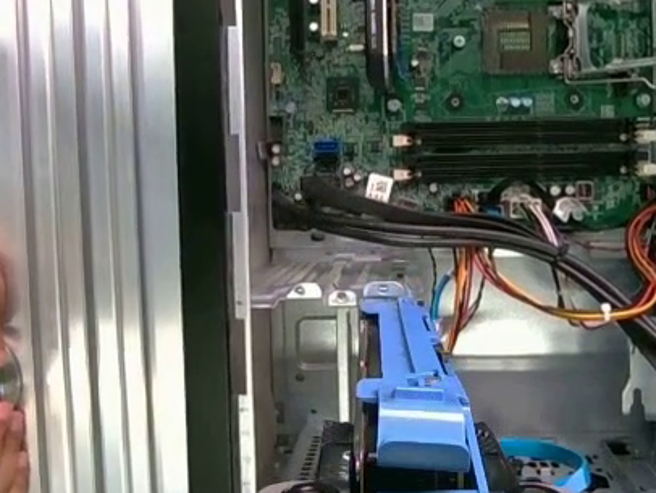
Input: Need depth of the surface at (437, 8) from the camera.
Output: The surface at (437, 8) sits about 390 millimetres away.
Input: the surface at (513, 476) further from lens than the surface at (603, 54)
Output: no
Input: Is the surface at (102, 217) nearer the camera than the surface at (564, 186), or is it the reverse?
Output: Looks like the surface at (564, 186).
